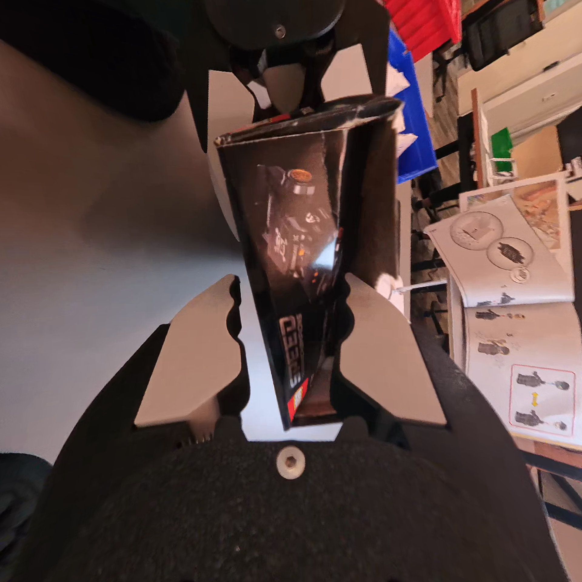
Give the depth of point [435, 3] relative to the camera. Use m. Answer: 0.537 m
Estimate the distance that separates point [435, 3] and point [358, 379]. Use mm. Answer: 860 mm
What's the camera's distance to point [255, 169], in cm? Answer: 7.4 cm
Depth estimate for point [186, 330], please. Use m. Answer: 0.089 m
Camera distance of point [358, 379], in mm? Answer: 71 mm
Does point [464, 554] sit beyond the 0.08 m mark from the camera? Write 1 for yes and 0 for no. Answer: 0
